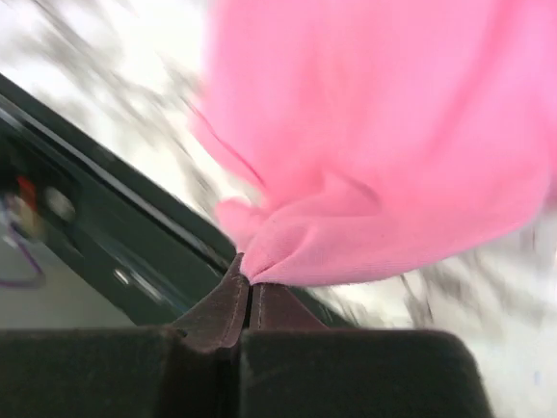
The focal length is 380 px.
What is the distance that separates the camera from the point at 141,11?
28.0cm

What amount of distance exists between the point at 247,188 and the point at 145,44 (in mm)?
136

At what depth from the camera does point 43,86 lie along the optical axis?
364 mm

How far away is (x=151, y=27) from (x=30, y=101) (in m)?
0.196

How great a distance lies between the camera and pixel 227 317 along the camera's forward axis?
0.084 metres

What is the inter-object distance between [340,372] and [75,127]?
0.393 meters

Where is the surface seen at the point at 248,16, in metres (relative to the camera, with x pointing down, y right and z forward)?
(-0.112, -0.018, 0.219)

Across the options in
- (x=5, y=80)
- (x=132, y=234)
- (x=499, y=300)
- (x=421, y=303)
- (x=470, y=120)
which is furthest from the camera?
(x=5, y=80)

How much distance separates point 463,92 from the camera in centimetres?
18.4

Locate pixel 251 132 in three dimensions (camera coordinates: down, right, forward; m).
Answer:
(-0.048, -0.017, 0.236)

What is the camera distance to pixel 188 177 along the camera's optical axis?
0.990 ft

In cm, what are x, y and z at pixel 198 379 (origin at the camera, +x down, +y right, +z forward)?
(2.2, -1.0, 4.7)

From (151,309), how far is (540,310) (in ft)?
1.038

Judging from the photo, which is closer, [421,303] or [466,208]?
[466,208]

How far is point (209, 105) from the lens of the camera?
24.5cm

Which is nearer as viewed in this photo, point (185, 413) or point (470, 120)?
point (185, 413)

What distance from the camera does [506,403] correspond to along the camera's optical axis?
0.734 feet

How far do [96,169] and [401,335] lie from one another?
1.238ft

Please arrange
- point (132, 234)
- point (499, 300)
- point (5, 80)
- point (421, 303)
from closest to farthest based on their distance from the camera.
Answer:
point (499, 300), point (421, 303), point (132, 234), point (5, 80)

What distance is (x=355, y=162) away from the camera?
0.216 metres

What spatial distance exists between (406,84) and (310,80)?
0.053 meters

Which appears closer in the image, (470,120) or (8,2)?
(470,120)

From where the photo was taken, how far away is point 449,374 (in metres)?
0.031
